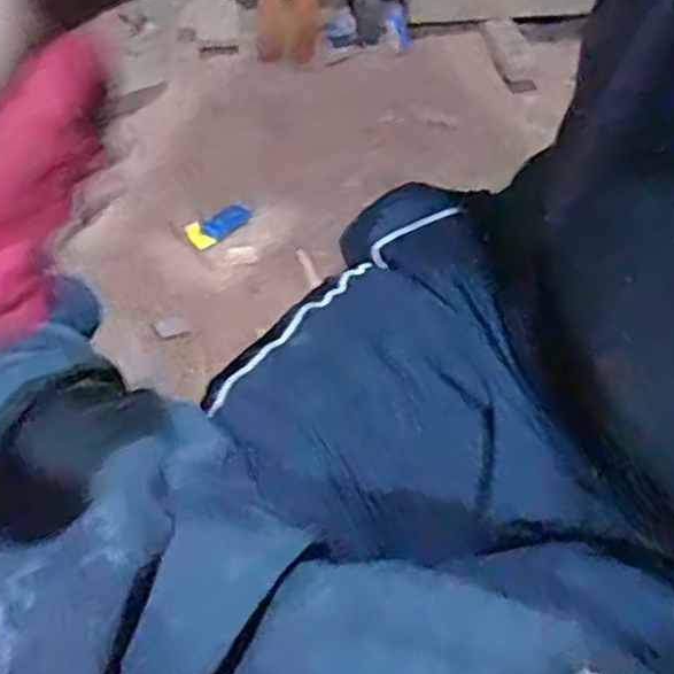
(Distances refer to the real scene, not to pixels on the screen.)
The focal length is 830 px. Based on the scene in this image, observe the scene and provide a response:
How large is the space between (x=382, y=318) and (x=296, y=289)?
1.020 m

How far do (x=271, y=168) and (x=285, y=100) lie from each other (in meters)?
0.154

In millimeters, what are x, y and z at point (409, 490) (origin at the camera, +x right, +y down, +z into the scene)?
(32, 70, 411)

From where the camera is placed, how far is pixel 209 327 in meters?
1.376

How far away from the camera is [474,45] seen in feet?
5.572

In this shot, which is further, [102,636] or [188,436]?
[188,436]

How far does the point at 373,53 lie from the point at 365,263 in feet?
4.423

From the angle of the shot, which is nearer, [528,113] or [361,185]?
[361,185]

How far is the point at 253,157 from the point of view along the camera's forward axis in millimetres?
1493

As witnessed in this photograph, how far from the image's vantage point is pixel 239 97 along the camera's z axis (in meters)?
1.504

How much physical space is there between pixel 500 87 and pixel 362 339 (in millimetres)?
1374

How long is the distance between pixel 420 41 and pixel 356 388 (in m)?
1.477

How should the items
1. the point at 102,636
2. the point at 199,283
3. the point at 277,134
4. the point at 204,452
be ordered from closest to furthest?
the point at 102,636 → the point at 204,452 → the point at 199,283 → the point at 277,134

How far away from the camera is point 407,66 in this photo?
5.622 feet

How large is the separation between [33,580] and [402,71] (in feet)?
5.163

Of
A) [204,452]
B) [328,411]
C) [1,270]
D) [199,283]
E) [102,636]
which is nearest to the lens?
[1,270]

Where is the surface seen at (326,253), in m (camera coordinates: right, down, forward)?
(-0.021, -0.154, 1.494)

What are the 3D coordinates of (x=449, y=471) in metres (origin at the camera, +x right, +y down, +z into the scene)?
(0.051, 0.061, 0.414)

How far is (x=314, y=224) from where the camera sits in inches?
58.80

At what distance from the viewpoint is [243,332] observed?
4.589 ft

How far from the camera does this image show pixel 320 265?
4.884 feet

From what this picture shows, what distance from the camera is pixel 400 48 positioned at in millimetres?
1751

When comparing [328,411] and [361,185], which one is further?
[361,185]
